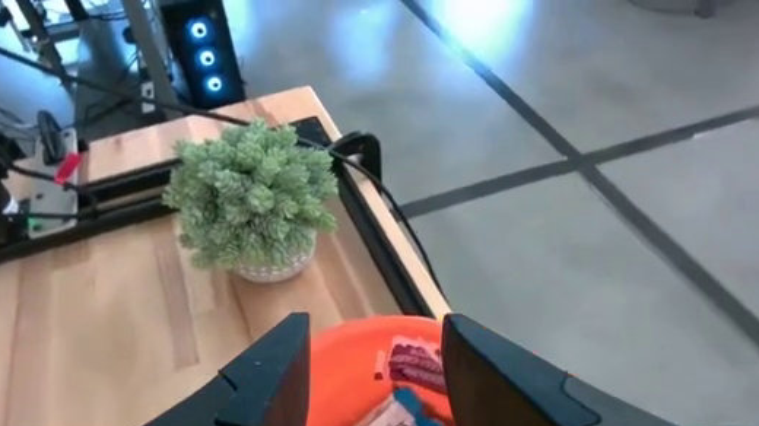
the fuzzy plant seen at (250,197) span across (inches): 5.6
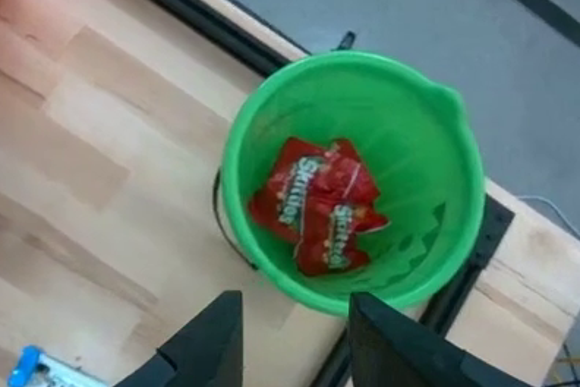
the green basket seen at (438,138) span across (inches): 6.6
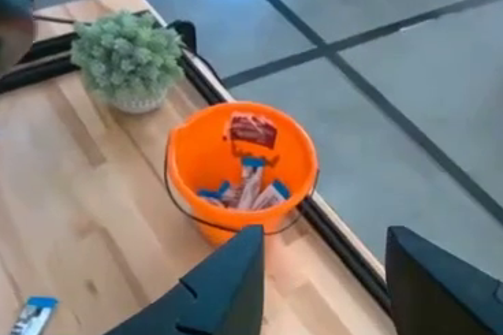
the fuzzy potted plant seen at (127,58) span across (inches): 5.7
